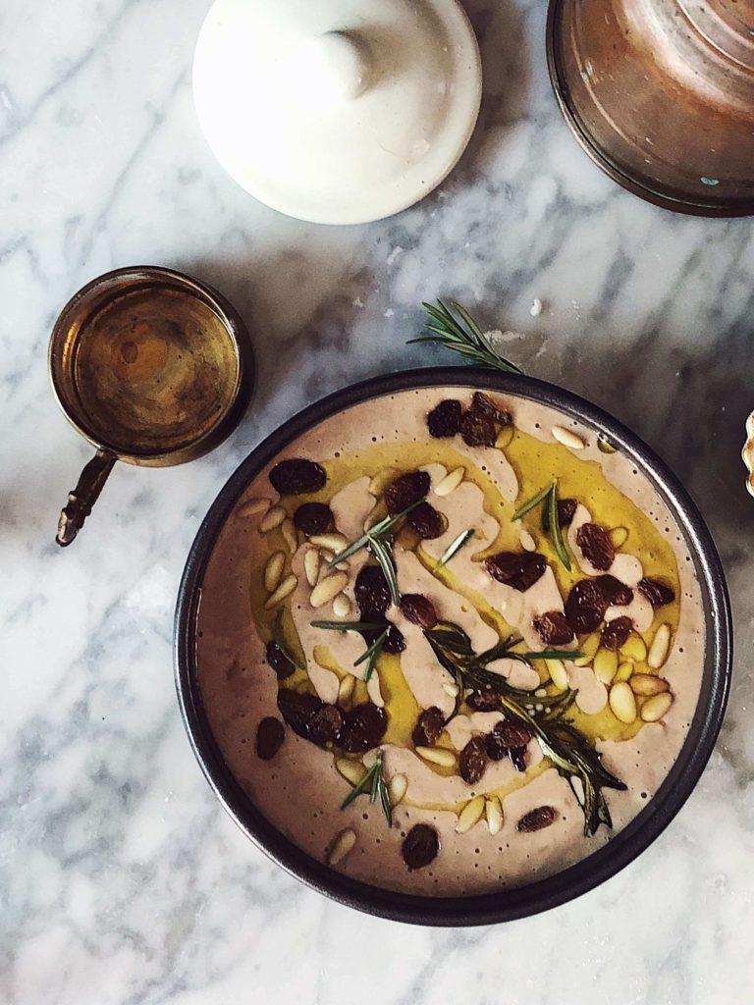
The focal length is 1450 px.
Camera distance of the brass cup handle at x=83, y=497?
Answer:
That's 44.1 centimetres.
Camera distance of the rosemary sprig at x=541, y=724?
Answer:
That's 45.4 centimetres.
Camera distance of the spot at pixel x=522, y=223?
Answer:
That's 47.7 centimetres.
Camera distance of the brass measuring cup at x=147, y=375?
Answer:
That's 47.2 centimetres.
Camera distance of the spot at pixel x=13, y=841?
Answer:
That's 48.4 centimetres.
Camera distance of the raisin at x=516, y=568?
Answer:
That's 45.6 centimetres.
